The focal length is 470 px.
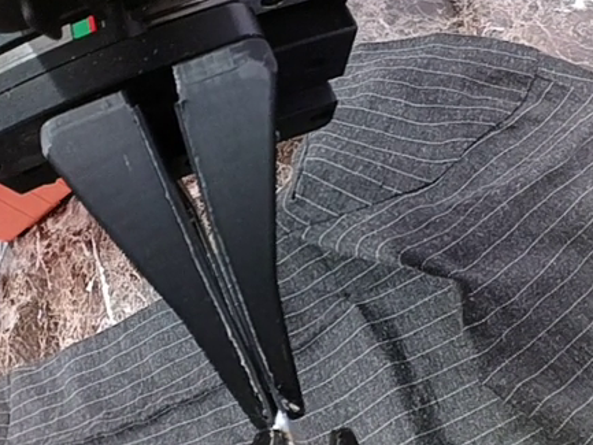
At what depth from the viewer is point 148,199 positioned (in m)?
0.085

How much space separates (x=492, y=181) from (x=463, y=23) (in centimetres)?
16.7

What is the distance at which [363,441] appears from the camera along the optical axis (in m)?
0.195

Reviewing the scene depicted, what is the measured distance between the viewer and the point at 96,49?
0.083 m

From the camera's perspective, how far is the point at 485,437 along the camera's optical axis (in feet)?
0.574

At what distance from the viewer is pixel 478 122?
227mm

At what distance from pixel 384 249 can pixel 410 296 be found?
1.54 inches

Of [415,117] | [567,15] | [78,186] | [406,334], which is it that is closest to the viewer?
[78,186]

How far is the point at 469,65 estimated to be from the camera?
246 mm

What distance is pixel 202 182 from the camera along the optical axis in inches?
3.38

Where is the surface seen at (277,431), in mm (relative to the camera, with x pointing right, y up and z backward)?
(-4, -43, -90)

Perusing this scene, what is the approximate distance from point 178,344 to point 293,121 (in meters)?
0.179

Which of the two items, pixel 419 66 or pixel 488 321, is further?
pixel 419 66

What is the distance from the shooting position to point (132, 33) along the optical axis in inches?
3.30

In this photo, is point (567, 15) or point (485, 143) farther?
point (567, 15)

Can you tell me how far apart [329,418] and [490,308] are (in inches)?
3.72

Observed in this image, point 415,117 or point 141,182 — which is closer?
point 141,182

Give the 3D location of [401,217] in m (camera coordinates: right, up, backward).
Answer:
(0.048, 0.002, -0.209)

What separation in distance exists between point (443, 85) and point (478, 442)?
0.604 feet

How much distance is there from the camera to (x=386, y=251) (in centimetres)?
19.3

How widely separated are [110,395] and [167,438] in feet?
0.192

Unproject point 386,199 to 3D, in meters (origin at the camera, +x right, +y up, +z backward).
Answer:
(0.043, 0.011, -0.222)

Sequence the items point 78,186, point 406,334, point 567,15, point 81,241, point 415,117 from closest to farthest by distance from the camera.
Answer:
point 78,186, point 406,334, point 415,117, point 567,15, point 81,241
